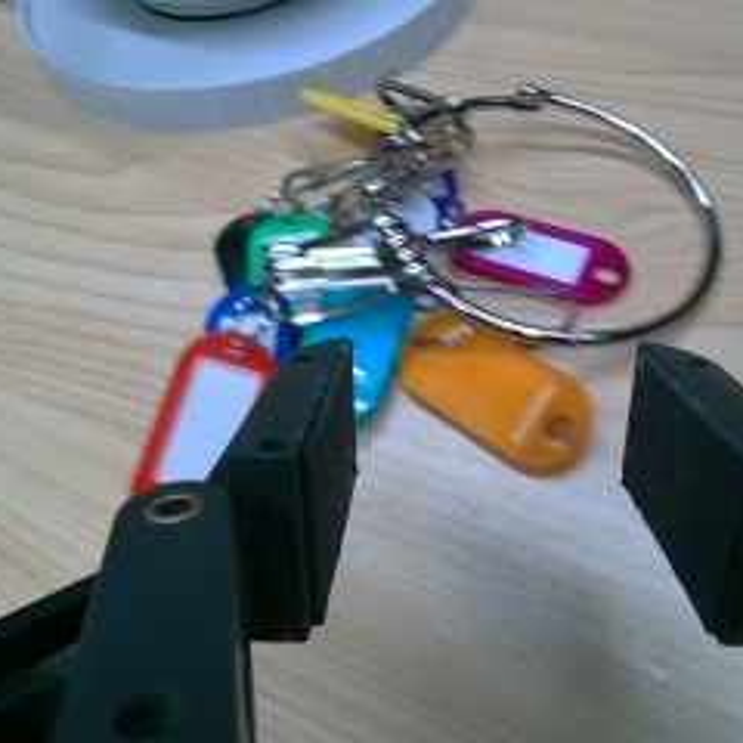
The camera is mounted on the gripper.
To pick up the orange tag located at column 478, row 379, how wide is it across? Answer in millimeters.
Roughly 22 mm.
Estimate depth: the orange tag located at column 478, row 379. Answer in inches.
It's about 5.8 in away.
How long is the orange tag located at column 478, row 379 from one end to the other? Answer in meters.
0.046 m end to end.
